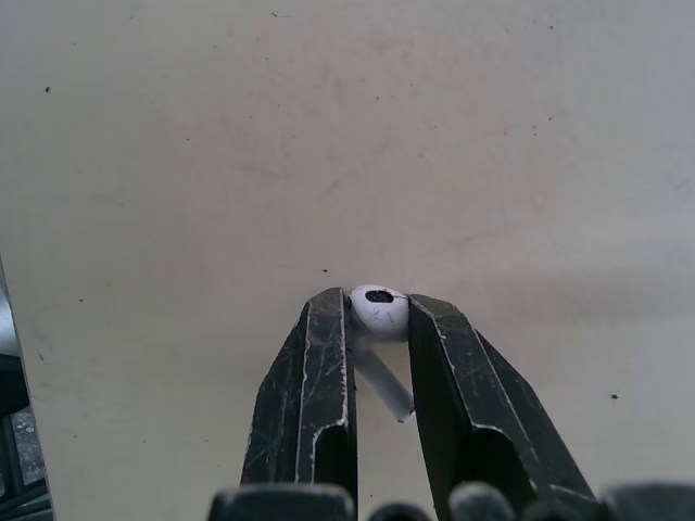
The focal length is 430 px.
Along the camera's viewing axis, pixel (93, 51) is 102 mm out.
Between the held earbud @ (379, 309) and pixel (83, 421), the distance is 76 mm.
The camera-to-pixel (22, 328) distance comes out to 101 mm.
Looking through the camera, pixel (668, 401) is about 95 mm away.
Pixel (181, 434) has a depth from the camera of 99 mm.
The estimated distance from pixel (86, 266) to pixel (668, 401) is 139 mm.
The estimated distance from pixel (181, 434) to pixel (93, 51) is 95 mm.
